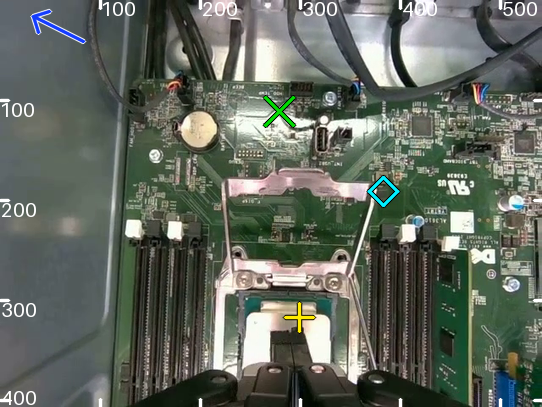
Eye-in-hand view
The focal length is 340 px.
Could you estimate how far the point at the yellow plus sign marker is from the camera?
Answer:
That's 170 mm.
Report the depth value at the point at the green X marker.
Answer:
Its depth is about 186 mm.
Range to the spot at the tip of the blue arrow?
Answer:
About 112 mm.
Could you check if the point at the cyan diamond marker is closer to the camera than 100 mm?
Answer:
no
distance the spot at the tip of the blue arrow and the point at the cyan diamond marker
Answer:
approx 168 mm
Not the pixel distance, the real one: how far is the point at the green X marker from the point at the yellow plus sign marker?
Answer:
Around 110 mm, point to point.
